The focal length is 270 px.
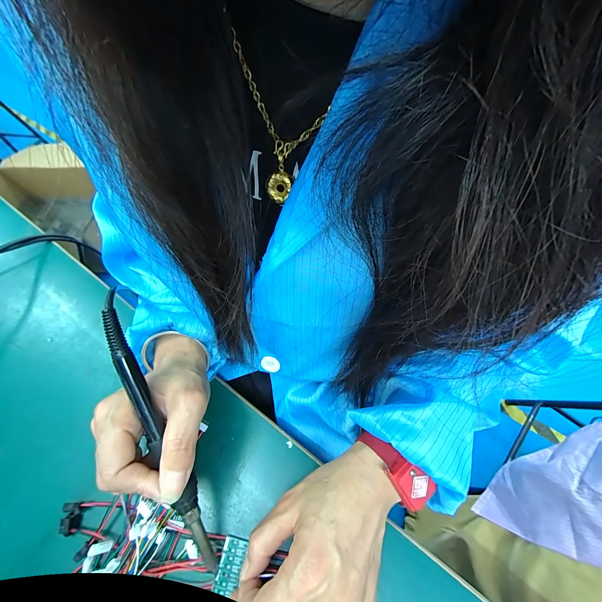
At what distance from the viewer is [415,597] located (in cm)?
20.1

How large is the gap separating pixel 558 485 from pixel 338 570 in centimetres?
51.0

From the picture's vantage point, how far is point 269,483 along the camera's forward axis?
0.242 meters

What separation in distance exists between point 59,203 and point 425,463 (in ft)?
7.683

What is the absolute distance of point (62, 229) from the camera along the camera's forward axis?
60.24 inches

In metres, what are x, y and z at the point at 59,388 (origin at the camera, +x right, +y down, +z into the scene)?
(-0.260, 0.094, 0.292)

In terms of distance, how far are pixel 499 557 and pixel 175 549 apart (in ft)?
1.998

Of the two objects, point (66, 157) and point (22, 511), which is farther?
point (66, 157)

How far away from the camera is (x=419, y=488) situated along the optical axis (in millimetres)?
198

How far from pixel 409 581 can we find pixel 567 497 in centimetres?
42.1

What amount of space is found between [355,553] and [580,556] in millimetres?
487

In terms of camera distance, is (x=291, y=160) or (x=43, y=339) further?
(x=43, y=339)

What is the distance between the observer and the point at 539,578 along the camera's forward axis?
1.429 feet

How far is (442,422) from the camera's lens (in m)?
0.195

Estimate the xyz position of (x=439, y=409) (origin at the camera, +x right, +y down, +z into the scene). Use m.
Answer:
(0.101, 0.079, 0.198)

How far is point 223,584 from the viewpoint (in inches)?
8.01

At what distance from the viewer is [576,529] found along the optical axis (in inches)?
16.15

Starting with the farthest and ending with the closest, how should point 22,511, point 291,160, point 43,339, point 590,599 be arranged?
1. point 590,599
2. point 43,339
3. point 22,511
4. point 291,160

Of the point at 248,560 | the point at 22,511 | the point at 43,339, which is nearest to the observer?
the point at 248,560

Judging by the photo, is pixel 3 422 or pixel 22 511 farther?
pixel 3 422

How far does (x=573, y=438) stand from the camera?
497 millimetres

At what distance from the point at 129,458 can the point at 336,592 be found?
15.1 cm

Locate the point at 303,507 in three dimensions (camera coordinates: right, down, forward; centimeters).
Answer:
(0.2, 14.6, 19.2)
